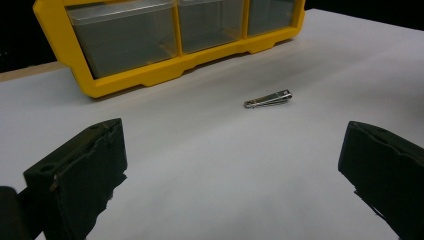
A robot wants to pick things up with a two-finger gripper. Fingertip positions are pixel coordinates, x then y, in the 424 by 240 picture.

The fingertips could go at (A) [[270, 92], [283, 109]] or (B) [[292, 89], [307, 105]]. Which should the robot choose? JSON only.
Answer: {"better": "A", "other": "misses"}

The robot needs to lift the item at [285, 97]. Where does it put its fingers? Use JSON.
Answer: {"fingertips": [[261, 94], [273, 109]]}

